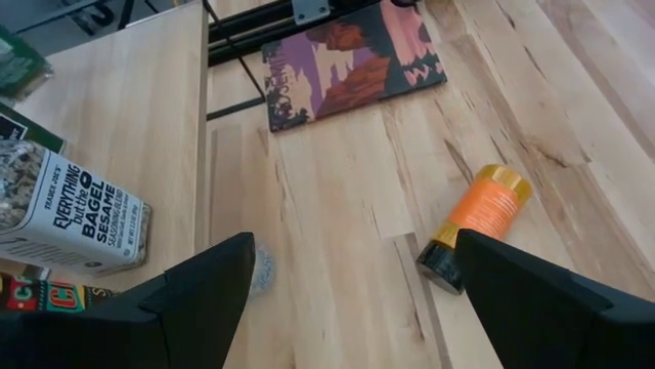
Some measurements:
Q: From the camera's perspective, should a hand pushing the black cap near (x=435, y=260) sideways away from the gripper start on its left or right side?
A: left
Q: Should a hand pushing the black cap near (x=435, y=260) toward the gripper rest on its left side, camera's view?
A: no
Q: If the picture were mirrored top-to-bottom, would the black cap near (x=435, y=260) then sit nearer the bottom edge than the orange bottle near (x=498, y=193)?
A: no
